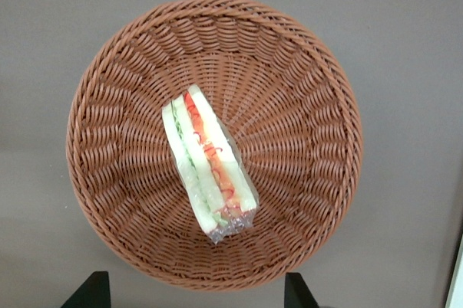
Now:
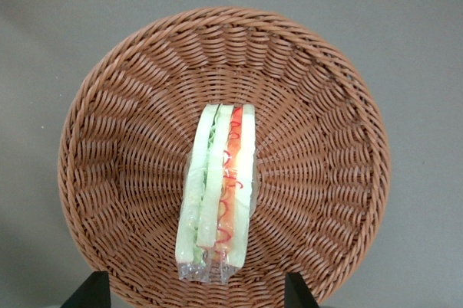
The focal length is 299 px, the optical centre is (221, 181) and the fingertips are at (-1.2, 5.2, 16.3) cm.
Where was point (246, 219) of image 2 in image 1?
[237, 171]
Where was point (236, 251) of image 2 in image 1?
[245, 198]
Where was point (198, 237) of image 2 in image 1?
[209, 206]
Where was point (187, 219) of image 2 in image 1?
[195, 199]
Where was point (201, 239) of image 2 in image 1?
[211, 206]
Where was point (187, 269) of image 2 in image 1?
[217, 233]
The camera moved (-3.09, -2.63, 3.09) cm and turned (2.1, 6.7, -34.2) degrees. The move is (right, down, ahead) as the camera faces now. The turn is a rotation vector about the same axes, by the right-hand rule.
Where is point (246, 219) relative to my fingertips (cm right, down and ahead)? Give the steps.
In image 1: (237, 171)
Lens distortion: small
Without the rotation = (237, 171) rotated by (-2.1, -6.7, 34.2) degrees = (204, 182)
Parallax in x = 204 − 246 = -42 px
Pixels from centre = 204 − 221 = -17 px
Depth = (focal length × move right − pixels from centre × move ahead) ÷ parallax = (299 × (-3.09) − (-17) × 3.09) ÷ (-42) = (-923.91 − (-52.53)) ÷ (-42) = -871.38 ÷ (-42) = 20.7 cm
Right of the camera = (x − centre x) × depth ÷ focal length = (246 − 221) × 20.7 ÷ 299 = 1.7 cm
Down from the camera = (y − centre y) × depth ÷ focal length = (219 − 181) × 20.7 ÷ 299 = 2.6 cm
Offset = (right, down, depth) − fingertips = (1.7, 2.6, 20.7) − (-1.2, 5.2, 16.3) = (2.9, -2.6, 4.4) cm
Between the fingers? no
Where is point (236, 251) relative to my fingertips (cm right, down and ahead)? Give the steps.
In image 1: (245, 198)
Lens distortion: small
Without the rotation = (245, 198) rotated by (-2.1, -6.7, 34.2) degrees = (195, 209)
Parallax in y = 209 − 251 = -42 px
Pixels from centre = 209 − 181 = 28 px
Depth = (focal length × move down − pixels from centre × move ahead) ÷ parallax = (299 × (-2.63) − 28 × 3.09) ÷ (-42) = (-786.37 − 86.52) ÷ (-42) = -872.89 ÷ (-42) = 20.8 cm
Right of the camera = (x − centre x) × depth ÷ focal length = (236 − 221) × 20.8 ÷ 299 = 1.0 cm
Down from the camera = (y − centre y) × depth ÷ focal length = (251 − 181) × 20.8 ÷ 299 = 4.9 cm
Offset = (right, down, depth) − fingertips = (1.0, 4.9, 20.8) − (-1.2, 5.2, 16.3) = (2.2, -0.3, 4.5) cm
Between the fingers? no
